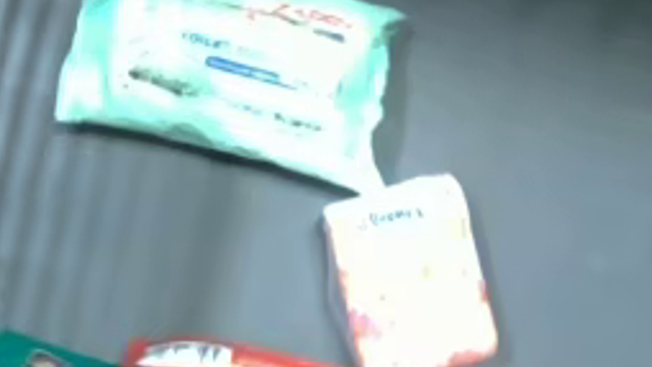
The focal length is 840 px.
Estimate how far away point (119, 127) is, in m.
0.337
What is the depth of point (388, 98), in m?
0.355
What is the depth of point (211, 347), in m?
0.322
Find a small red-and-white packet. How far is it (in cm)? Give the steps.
Position in the image: (401, 229)
Edge pixels: (345, 295), (477, 264)
Span in pixels = sqrt((477 - 345)**2 + (295 - 264)**2) = 136 px
Real span ~ 5.4 cm
Depth = focal length * real span / span in pixels = 840 * 5.4 / 136 = 33.4 cm
